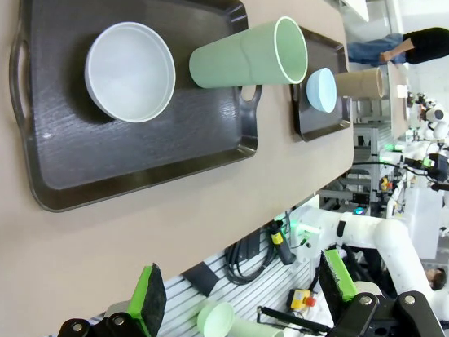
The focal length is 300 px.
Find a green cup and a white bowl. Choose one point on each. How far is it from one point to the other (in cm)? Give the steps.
Green cup: at (268, 52), depth ≈ 32.8 cm
White bowl: at (129, 68), depth ≈ 34.9 cm
Offset in the image plane ≈ 17.1 cm
Depth offset = 34.9 - 32.8 = 2.1 cm
Total distance = sqrt(offset in the image plane^2 + depth offset^2) = sqrt(17.1^2 + 2.1^2) = 17.2 cm
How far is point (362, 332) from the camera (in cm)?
7.0
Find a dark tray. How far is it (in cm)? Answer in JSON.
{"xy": [87, 157], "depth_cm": 33.5}
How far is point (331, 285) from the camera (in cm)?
10.6
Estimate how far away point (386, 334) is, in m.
0.078
